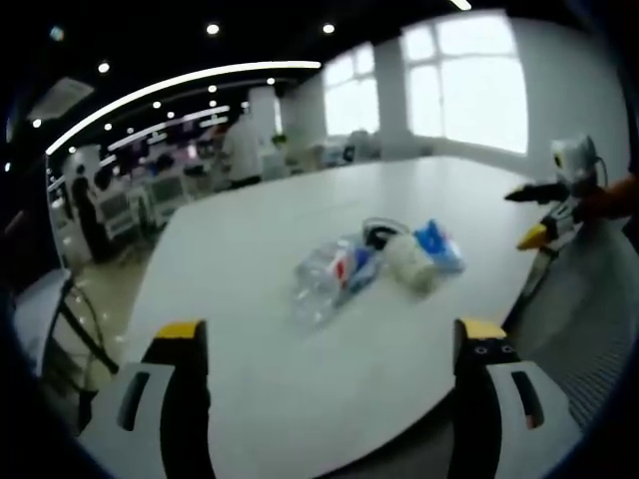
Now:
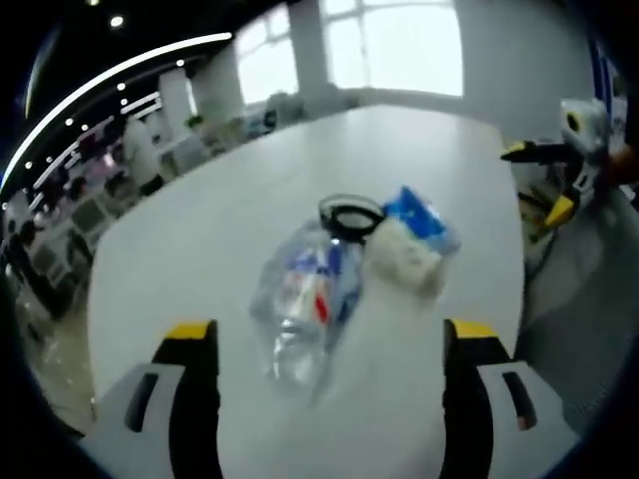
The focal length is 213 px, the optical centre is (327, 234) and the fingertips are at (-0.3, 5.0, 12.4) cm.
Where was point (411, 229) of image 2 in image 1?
[420, 244]
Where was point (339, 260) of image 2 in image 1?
[365, 259]
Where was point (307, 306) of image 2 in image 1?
[331, 265]
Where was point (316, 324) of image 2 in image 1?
[333, 279]
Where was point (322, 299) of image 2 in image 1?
[343, 264]
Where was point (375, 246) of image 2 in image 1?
[389, 250]
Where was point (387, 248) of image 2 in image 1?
[397, 252]
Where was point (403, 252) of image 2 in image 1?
[406, 256]
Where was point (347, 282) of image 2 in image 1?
[366, 272]
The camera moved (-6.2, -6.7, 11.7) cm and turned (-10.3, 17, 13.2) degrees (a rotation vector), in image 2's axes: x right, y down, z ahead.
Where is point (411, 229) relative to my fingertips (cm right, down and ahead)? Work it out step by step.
Match in image 1: (420, 244)
Lens distortion: too large to triangulate
Estimated depth ≈ 31.6 cm
Right of the camera ≈ 13.3 cm
Down from the camera ≈ -0.9 cm
From the fingertips = (right, down, depth) − fingertips = (13.3, -0.9, 31.6) − (-0.3, 5.0, 12.4) = (13.6, -5.9, 19.2) cm
Is that point where the fingertips would close? no
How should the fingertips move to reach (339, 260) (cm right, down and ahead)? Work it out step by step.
Match in image 1: (365, 259)
Lens distortion: small
With the camera's turn undone = (365, 259) rotated by (10.3, -17, -13.2) degrees = (302, 219)
Parallax in y = 219 − 260 = -41 px
Pixels from centre = 219 − 234 = -15 px
Depth = (focal length × move down − pixels from centre × move ahead) ÷ parallax = (213 × (-6.7) − (-15) × 11.7) ÷ (-41) = (-1427.1 − (-175.5)) ÷ (-41) = -1251.6 ÷ (-41) = 30.5 cm
Right of the camera = (x − centre x) × depth ÷ focal length = (339 − 327) × 30.5 ÷ 213 = 1.7 cm
Down from the camera = (y − centre y) × depth ÷ focal length = (260 − 234) × 30.5 ÷ 213 = 3.7 cm
From the fingertips = (right, down, depth) − fingertips = (1.7, 3.7, 30.5) − (-0.3, 5.0, 12.4) = (2.0, -1.3, 18.1) cm
Is that point where the fingertips would close? no
